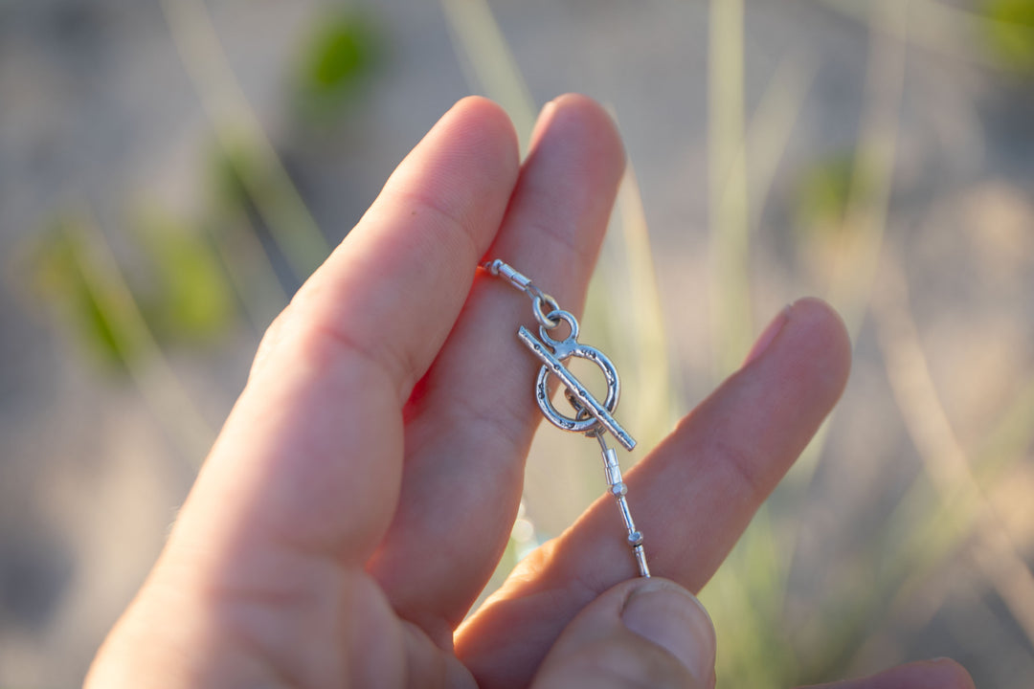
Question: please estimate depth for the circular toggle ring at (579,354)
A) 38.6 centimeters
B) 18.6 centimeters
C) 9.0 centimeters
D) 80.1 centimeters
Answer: B

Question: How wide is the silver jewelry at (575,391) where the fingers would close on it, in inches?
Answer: 0.5 inches

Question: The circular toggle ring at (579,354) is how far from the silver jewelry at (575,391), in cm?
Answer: 0.7 centimeters

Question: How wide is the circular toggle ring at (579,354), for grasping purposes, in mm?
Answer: 13 millimeters

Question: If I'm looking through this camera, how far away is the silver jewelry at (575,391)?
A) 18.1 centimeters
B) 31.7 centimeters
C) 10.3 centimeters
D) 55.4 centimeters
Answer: A

